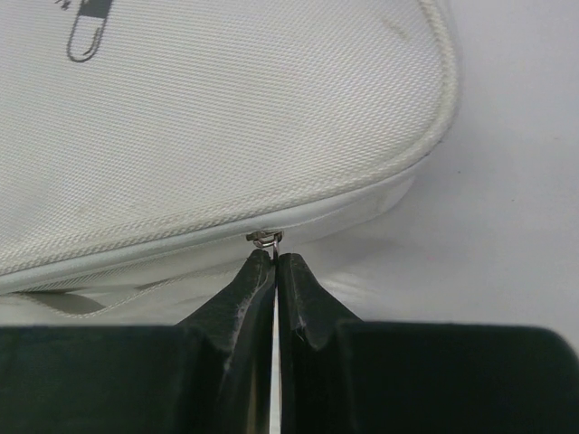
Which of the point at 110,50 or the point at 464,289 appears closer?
the point at 110,50

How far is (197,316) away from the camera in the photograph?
0.086 m

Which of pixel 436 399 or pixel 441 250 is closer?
pixel 436 399

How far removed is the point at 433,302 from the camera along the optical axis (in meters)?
0.196

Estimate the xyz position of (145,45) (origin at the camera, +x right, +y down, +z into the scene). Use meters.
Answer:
(-0.057, -0.067, 0.151)

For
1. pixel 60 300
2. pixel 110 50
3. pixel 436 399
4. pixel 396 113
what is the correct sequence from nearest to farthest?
pixel 436 399 < pixel 396 113 < pixel 110 50 < pixel 60 300

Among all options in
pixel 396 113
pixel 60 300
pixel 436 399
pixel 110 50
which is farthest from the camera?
pixel 60 300

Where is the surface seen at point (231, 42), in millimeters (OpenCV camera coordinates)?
(-22, -65, 144)

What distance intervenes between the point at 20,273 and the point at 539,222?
23.3 cm

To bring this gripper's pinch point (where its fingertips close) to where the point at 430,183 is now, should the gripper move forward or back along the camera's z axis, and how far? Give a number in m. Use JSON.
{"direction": "forward", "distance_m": 0.062}

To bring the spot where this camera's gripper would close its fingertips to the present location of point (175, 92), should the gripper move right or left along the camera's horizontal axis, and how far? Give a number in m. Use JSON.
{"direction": "left", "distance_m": 0.038}

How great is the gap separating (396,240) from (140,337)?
0.610 feet

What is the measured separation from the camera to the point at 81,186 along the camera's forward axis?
14.0 cm

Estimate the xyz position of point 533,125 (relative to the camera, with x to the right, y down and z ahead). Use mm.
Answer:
(133, -50, 213)

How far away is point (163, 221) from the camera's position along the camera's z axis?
131 millimetres

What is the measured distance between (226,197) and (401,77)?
7.0cm

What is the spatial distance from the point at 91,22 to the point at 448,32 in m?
0.142

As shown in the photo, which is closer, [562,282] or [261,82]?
[261,82]

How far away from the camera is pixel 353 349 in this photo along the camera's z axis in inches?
1.45

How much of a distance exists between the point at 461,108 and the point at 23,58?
21.9 cm

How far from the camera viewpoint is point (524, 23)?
231 mm

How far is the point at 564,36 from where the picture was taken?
225mm

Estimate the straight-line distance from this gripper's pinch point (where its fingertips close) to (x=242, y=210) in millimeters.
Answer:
32

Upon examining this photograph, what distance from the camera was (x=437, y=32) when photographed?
0.132m

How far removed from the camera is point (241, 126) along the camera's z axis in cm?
13.4

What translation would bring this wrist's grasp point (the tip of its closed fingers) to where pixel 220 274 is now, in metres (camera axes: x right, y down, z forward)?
(-0.033, 0.013, 0.060)
